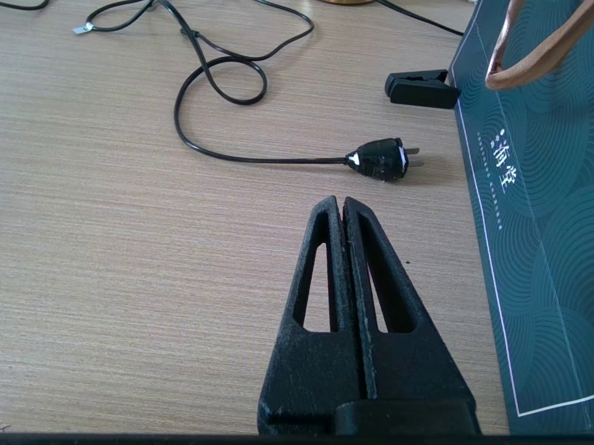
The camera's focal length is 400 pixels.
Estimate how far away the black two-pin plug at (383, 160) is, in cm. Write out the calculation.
True size ≈ 3.4 cm
Edge pixels: (379, 140), (387, 180)
Apparent size = sqrt((387 - 379)^2 + (180 - 140)^2) = 41 px
Depth = focal length * true size / apparent size = 400 * 3.4 / 41 = 33.2 cm
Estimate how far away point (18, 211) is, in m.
0.30
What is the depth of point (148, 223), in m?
0.30
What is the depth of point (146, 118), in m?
0.35
